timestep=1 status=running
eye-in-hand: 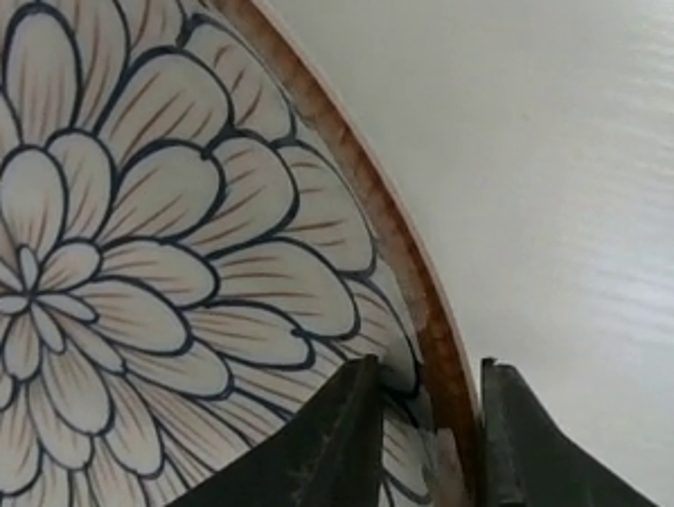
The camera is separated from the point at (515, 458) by 4 inches.
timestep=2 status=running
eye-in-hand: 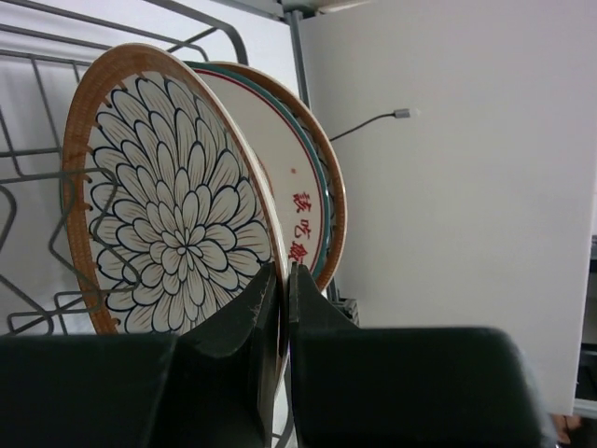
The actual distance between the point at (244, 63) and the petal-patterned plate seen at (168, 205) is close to 7 inches.
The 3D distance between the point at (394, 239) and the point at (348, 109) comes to 14 inches.
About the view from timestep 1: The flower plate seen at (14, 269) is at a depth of 8 inches.
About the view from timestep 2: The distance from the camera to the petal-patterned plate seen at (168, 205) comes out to 8 inches.
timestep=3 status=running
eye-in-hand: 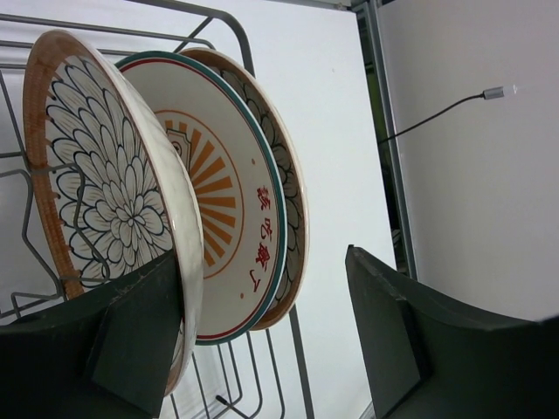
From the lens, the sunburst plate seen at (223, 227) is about 9 inches away.
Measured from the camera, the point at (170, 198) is 5 inches away.
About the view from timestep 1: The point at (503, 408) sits 4 inches from the camera.
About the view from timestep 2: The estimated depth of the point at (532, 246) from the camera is 33 inches.
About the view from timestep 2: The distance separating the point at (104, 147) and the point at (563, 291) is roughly 38 inches.
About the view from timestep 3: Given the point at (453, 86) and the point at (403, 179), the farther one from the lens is the point at (403, 179).
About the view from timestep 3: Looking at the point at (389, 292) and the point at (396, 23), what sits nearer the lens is the point at (389, 292).
